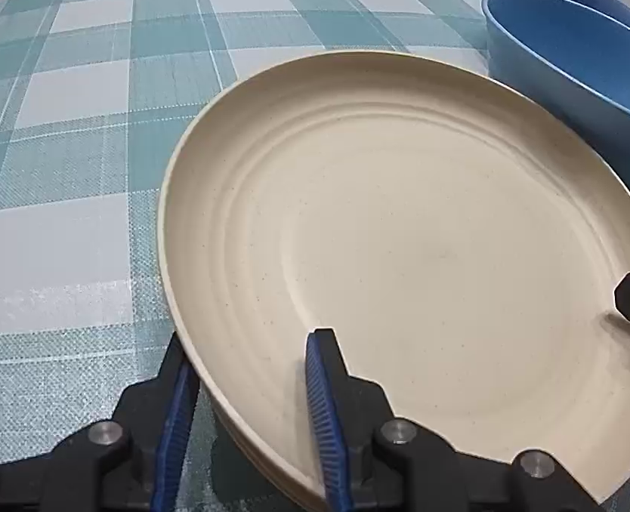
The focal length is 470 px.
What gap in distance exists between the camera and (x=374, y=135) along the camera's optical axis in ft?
0.640

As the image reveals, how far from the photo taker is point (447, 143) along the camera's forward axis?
0.204 meters

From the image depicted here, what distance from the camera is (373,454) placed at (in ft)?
0.255

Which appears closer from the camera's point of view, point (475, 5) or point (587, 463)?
point (587, 463)

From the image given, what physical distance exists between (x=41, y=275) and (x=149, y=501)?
15.1 cm

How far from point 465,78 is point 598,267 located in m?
0.106

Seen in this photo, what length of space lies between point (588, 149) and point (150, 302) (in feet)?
0.681

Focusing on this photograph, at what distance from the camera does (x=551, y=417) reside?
13.9 centimetres

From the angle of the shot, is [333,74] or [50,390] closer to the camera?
[50,390]

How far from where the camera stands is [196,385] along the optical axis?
0.103m

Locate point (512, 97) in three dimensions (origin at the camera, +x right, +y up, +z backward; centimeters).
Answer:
(9.7, 7.4, -20.1)

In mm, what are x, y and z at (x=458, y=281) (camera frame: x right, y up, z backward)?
(54, -10, -169)

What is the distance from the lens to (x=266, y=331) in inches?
5.37

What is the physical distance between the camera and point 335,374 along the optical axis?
0.101 meters

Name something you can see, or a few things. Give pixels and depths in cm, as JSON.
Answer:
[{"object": "checked tablecloth", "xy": [33, 146], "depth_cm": 22.9}]

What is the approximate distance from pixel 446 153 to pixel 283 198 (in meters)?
0.083

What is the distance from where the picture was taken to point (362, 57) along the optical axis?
0.193 metres

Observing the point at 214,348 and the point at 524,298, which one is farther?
the point at 524,298
